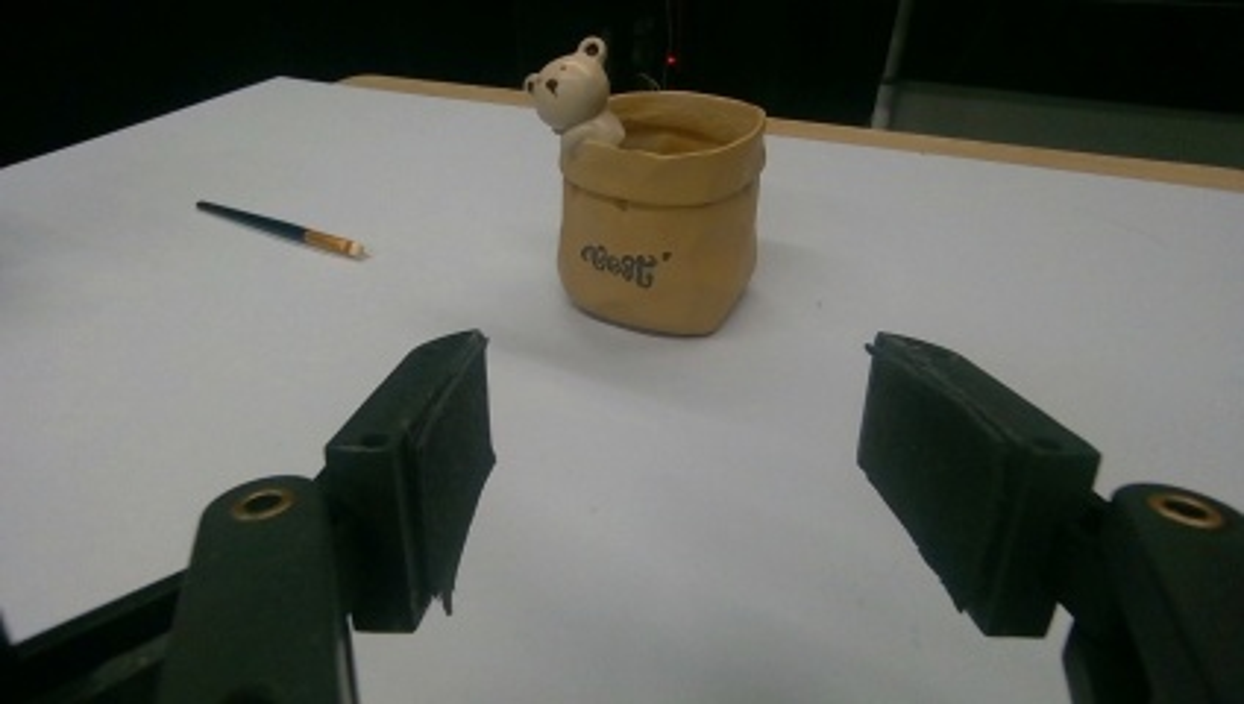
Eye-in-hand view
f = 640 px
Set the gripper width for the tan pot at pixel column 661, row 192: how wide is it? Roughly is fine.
About 0.07 m across.
